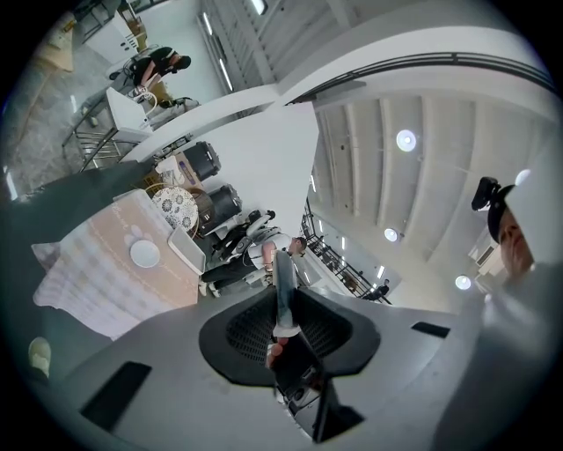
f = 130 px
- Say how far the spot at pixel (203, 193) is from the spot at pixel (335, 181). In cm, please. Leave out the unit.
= 647.2
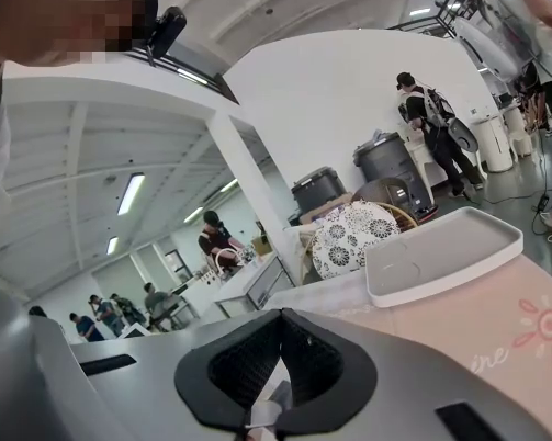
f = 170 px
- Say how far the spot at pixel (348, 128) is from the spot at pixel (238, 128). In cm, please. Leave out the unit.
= 162.6
